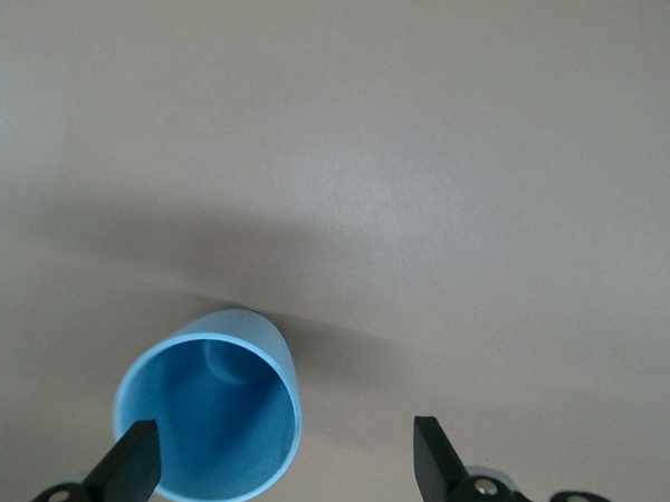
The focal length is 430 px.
Operator: fingers to the cup at (217, 385) how far
Answer in cm. Digits only.
Robot: 12.5
